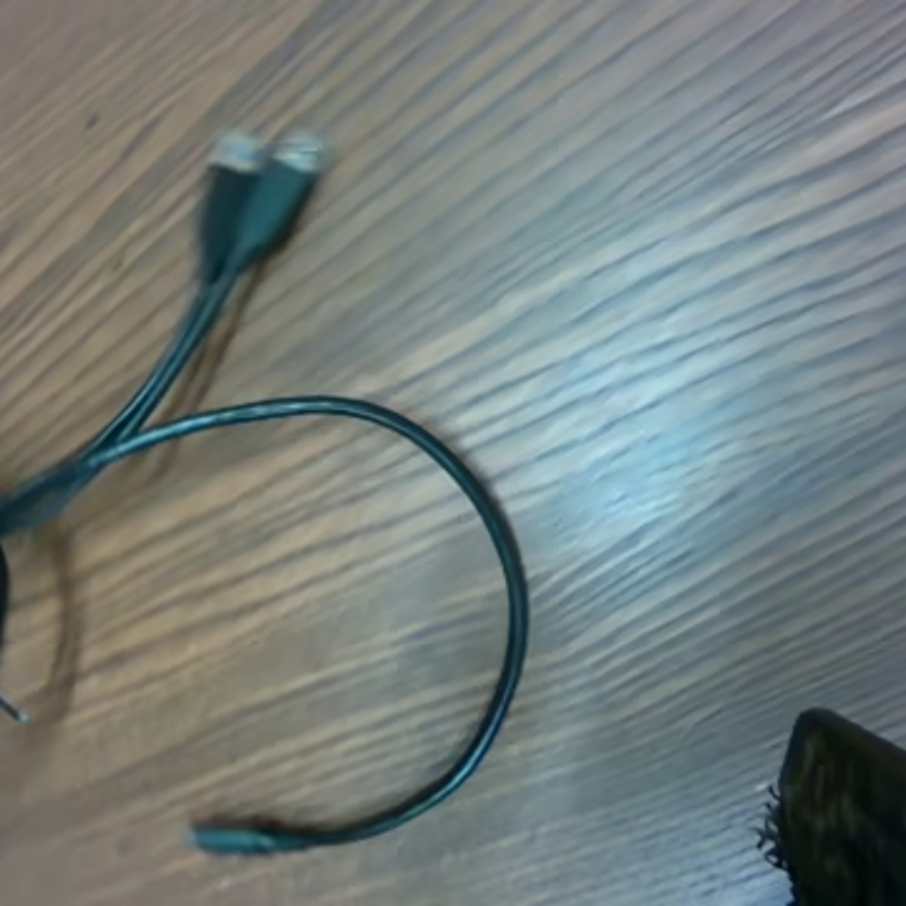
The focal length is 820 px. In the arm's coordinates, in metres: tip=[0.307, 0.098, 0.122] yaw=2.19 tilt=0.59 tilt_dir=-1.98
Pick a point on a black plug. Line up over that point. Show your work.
Black plug: pixel (237, 162)
Going straight down, the gripper lands at: (554, 609)
Gap right in the picture ≈ -0.101 m
Gap up in the picture ≈ 0.138 m
Picture right, in the arm's axes = (cos(yaw), sin(yaw)) = (cos(2.19), sin(2.19)) = (-0.580, 0.814)
Picture up, in the arm's axes = (-sin(yaw), cos(yaw)) = (-0.814, -0.580)
Move = gap right · picture right + gap up · picture up = -0.101 · (-0.580, 0.814) + 0.138 · (-0.814, -0.580) = (-0.054, -0.162) m
New position = tip + move = (0.307, 0.098) + (-0.054, -0.162) = (0.253, -0.064) m
Distance to move = √((-0.054)² + (-0.162)²) = 0.171 m
Lined up before the move (within 0.02 m)? 0.171 ≥ 0.02, so no
